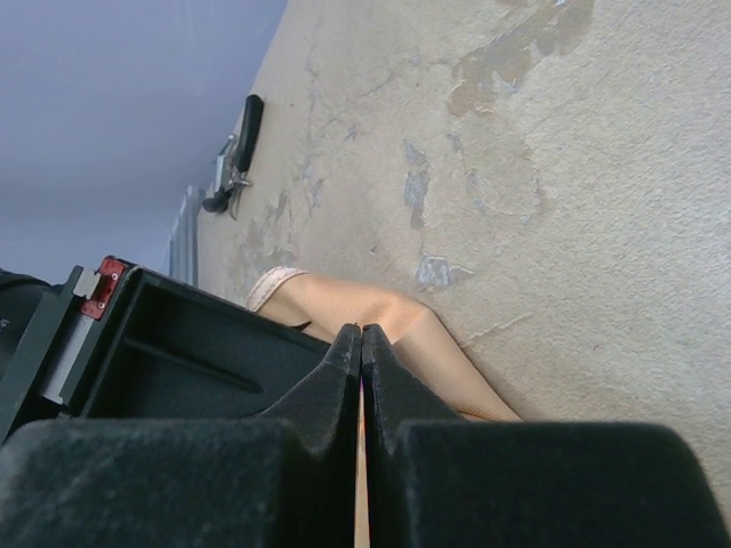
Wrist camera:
If I'm looking through this camera, how far away is the spot at (679, 314)?
a) 9.9 cm b) 19.0 cm
a)

closest to cam between the spot at (414, 66) and the spot at (517, 296)?
a) the spot at (414, 66) b) the spot at (517, 296)
b)

Depth to the spot at (289, 250), please.
a) 28.2 cm b) 15.4 cm c) 93.9 cm d) 51.4 cm
a)

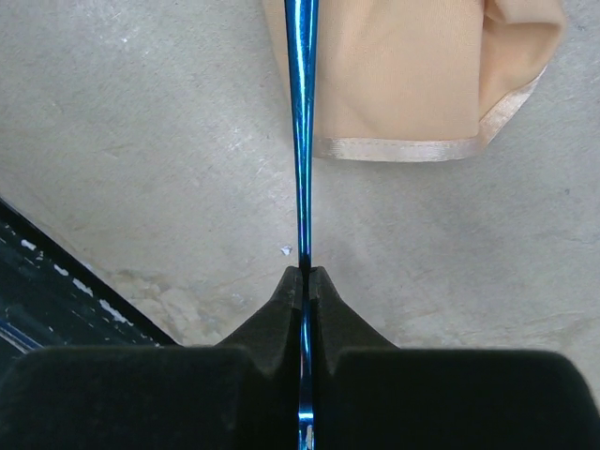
If I'm looking through this camera, how far away is the spot at (354, 171)?
a) 19.1 cm b) 13.2 cm
a)

closest to cam between the spot at (520, 172) and the spot at (532, 290)?
a) the spot at (532, 290) b) the spot at (520, 172)
b)

Depth to the spot at (157, 57), please.
a) 30.7 cm b) 17.3 cm
b)

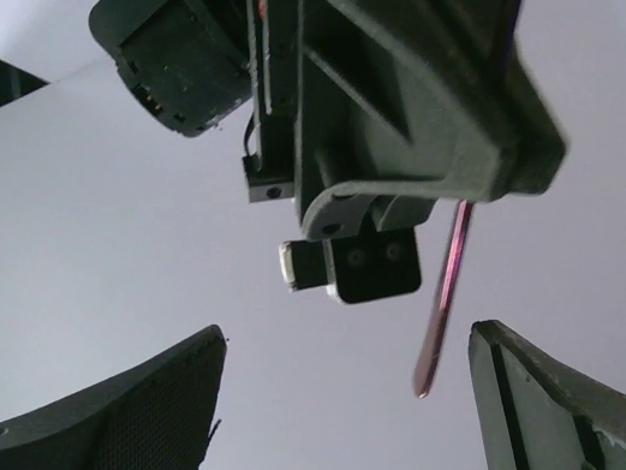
If I'm looking through this camera, how far away is the spot at (240, 326)?
a) 148.1 cm b) 209.7 cm c) 73.9 cm d) 104.6 cm
c)

closest to cam between the spot at (36, 236) and the spot at (391, 247)?
a) the spot at (391, 247) b) the spot at (36, 236)
a)

Depth to the spot at (418, 17), please.
a) 4.8 cm b) 1.0 cm c) 10.4 cm d) 2.2 cm
c)

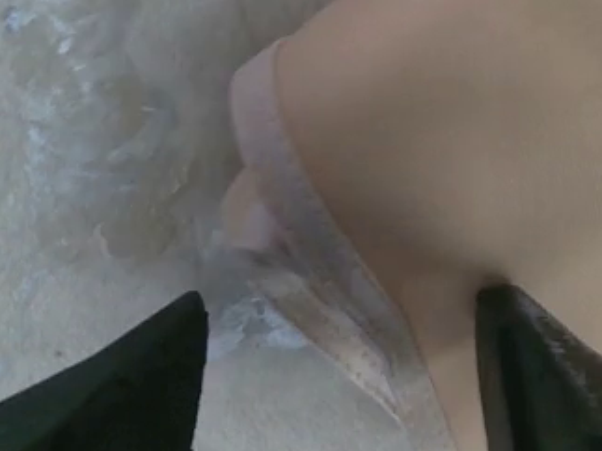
If I'm looking through this camera, how far away is the spot at (51, 40)?
a) 13.0 cm b) 30.4 cm c) 19.8 cm d) 46.4 cm
a)

closest to cam between the spot at (284, 375) and the spot at (537, 151)?
a) the spot at (537, 151) b) the spot at (284, 375)
a)

Depth to the spot at (356, 69), please.
a) 20.6 cm b) 10.9 cm
b)

